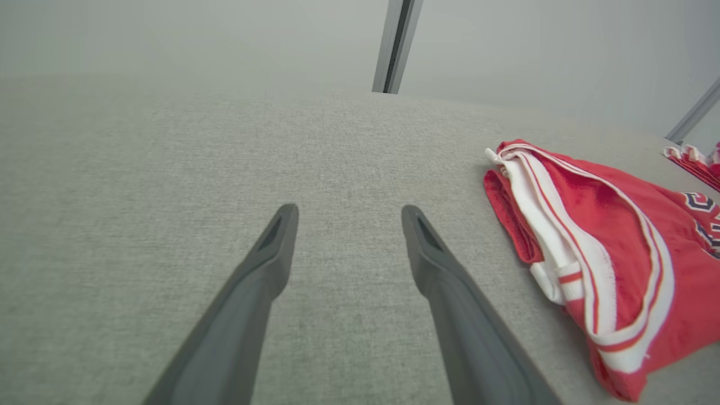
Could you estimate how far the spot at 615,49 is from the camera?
0.673 m
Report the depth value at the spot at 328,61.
0.615 m
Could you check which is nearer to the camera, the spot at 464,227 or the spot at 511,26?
the spot at 464,227
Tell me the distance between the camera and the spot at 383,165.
0.224 m
